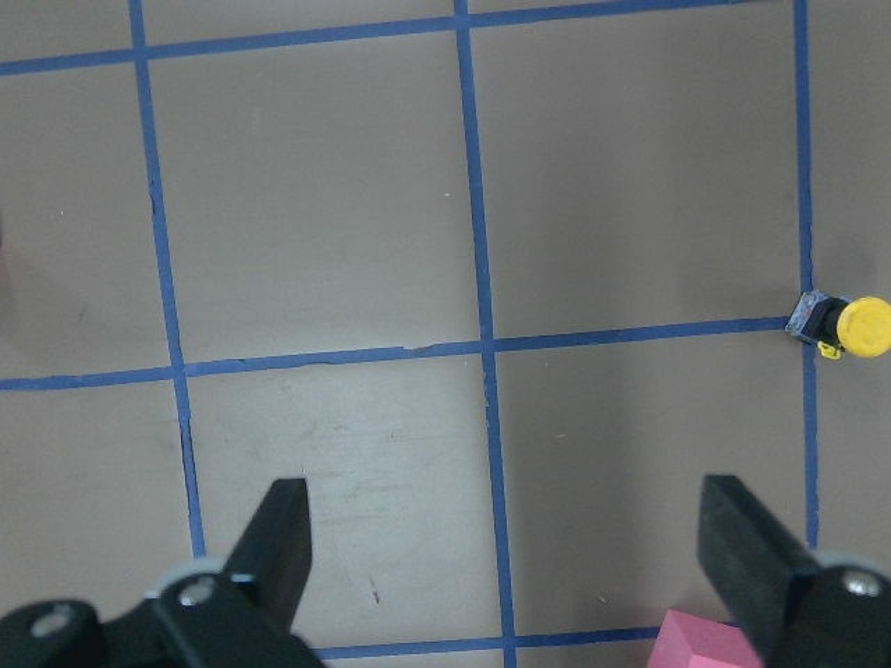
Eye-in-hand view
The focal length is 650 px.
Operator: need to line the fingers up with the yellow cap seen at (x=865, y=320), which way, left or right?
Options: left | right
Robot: right
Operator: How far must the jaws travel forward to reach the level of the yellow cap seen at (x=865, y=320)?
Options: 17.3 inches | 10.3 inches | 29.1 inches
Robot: 10.3 inches
